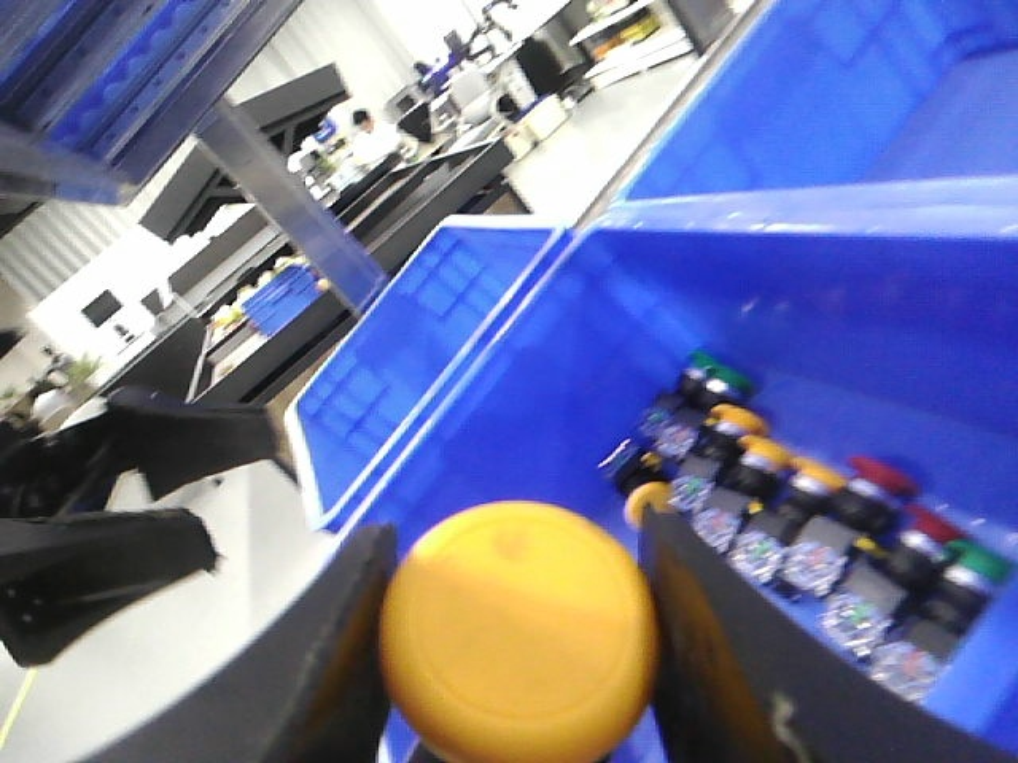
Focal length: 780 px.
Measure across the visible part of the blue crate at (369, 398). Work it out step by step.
Real size ≈ 32.8 cm
Edges: (301, 484), (515, 217)
Size in the image = √((515 − 301)² + (484 − 217)²) = 342 px
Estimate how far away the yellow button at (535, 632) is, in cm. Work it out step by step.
Real size ≈ 3.5 cm
Edges: (380, 632), (656, 632)
Size in the image = 656 − 380 = 276 px
Depth = focal length × real size / size in the image = 780 × 3.5 / 276 = 9.9 cm
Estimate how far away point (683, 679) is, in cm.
9.5
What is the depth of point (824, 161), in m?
0.633
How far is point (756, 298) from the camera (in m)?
0.479
